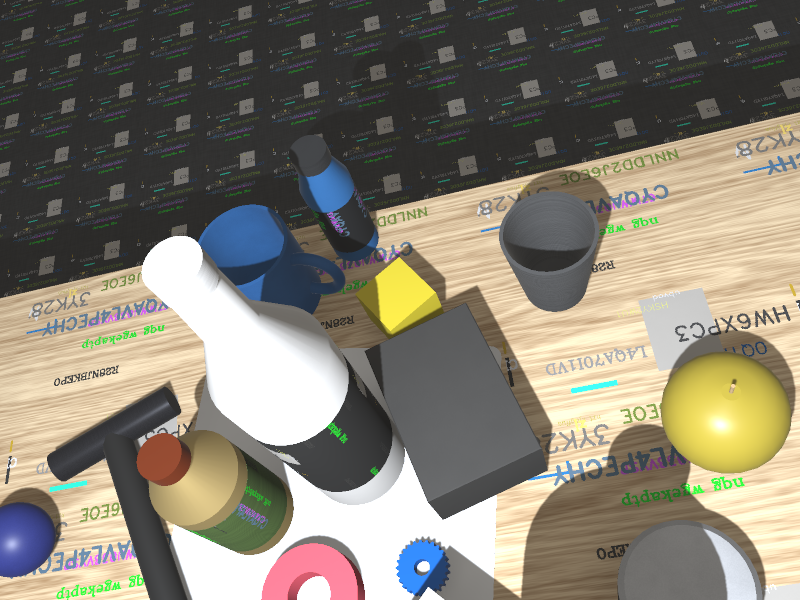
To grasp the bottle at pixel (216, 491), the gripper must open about 6.2 cm.
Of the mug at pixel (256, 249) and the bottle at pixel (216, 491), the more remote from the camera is the mug.
